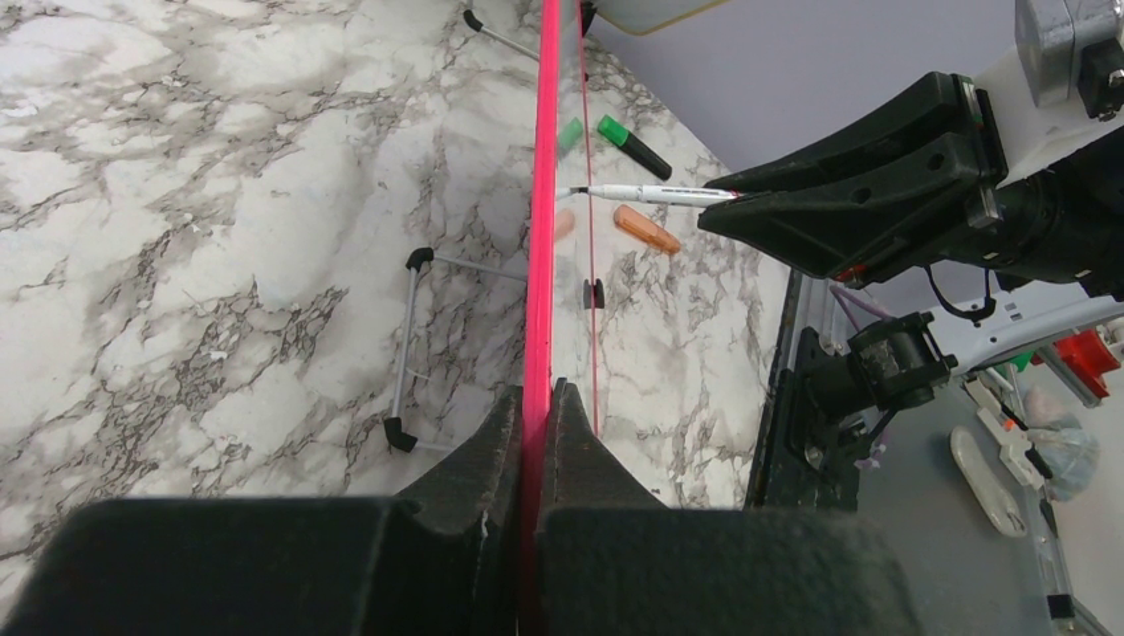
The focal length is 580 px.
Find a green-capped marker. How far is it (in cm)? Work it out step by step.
Location: (610, 129)
Opposite edges: (601, 121), (670, 175)
Size in the image = sqrt((670 - 601)^2 + (175 - 121)^2) = 88 px
Real size ≈ 10.4 cm
Distance = focal length * real size / size in the image = 580 * 10.4 / 88 = 68.5 cm
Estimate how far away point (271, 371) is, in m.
0.338
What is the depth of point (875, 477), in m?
0.658
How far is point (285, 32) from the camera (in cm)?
45.9
